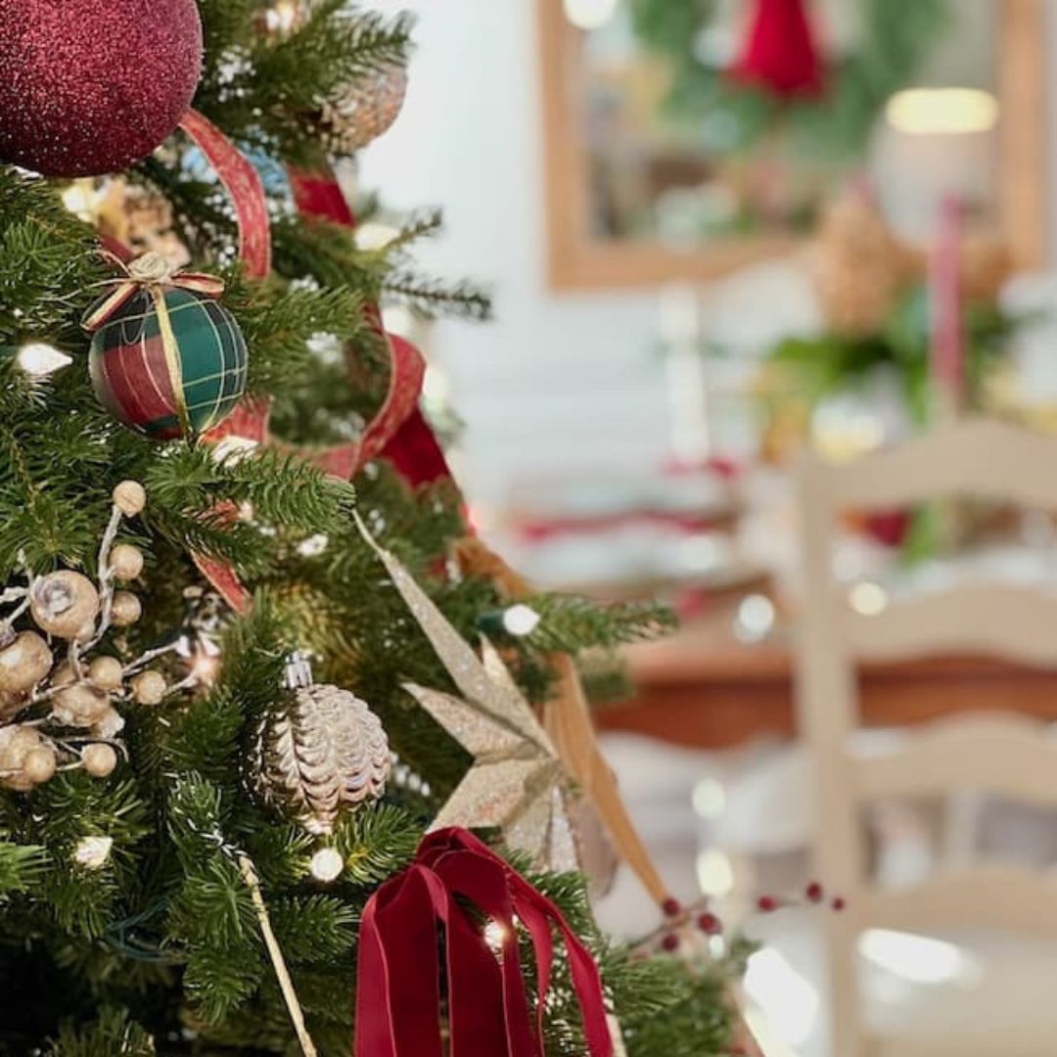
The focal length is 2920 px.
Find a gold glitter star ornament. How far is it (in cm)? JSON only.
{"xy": [493, 741], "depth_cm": 142.8}
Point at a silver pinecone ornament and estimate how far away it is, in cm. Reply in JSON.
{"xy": [320, 753], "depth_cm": 128.2}
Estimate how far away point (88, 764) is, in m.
1.27
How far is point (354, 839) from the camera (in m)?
1.30
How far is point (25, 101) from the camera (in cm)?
129.9
